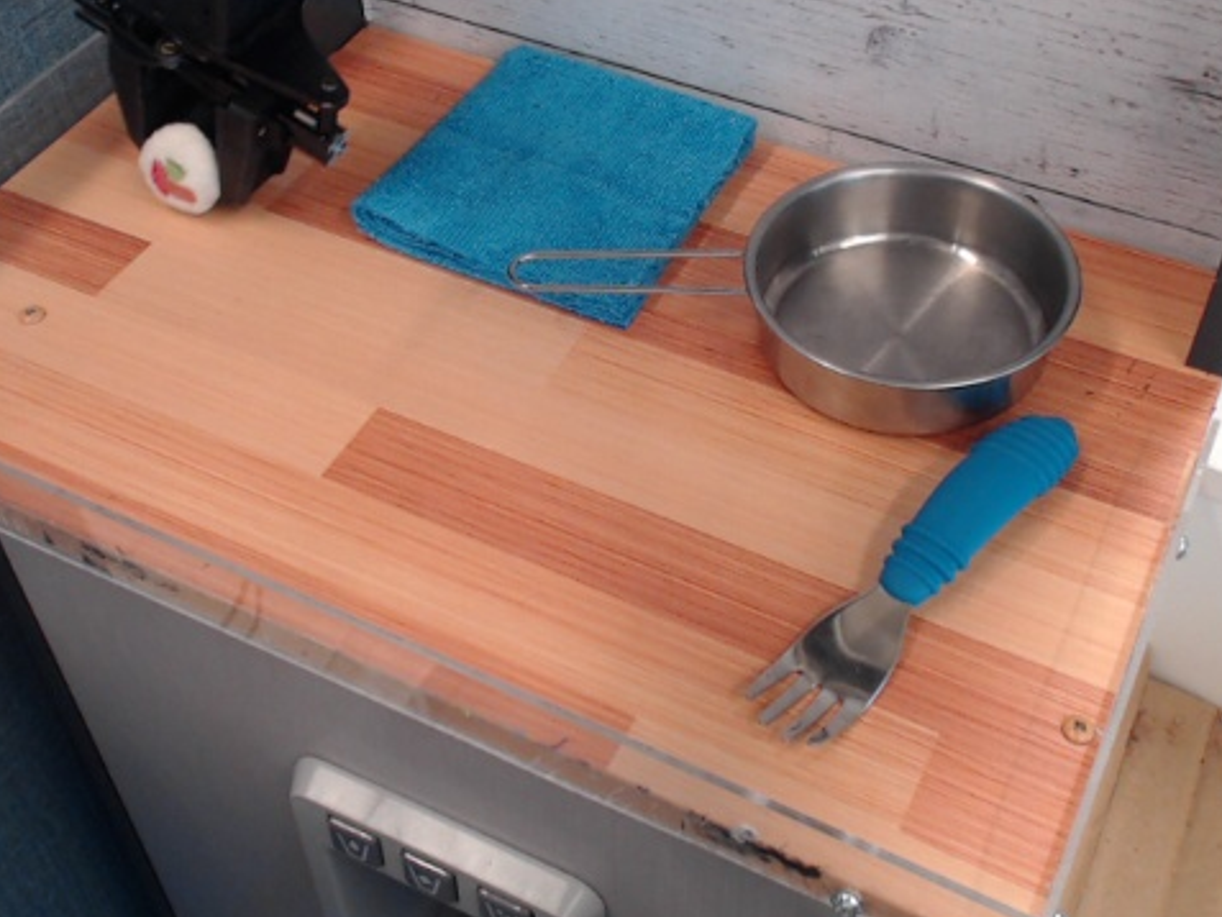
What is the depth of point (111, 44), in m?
0.50
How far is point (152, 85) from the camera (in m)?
0.52
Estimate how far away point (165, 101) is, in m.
0.53
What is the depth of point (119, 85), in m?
0.51
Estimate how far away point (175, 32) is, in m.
0.48
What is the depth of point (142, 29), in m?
0.50
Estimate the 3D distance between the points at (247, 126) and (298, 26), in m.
0.04
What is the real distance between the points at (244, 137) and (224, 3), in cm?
4.8
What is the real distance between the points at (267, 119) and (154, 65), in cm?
5.1
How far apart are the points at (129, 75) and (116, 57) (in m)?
0.007
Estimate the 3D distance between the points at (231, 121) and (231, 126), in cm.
0.2
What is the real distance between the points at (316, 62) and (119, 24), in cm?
6.7
